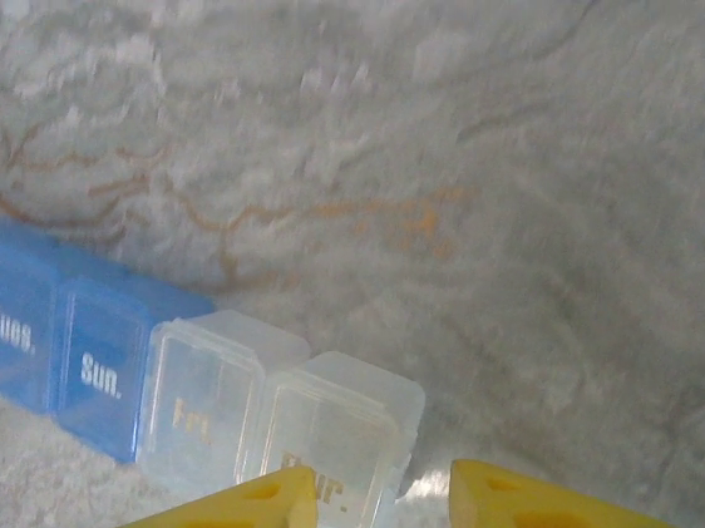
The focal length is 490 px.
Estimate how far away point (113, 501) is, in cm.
15.1
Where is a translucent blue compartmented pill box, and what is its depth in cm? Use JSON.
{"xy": [65, 322], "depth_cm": 11.3}
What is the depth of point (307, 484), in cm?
8.5
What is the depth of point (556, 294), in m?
0.094
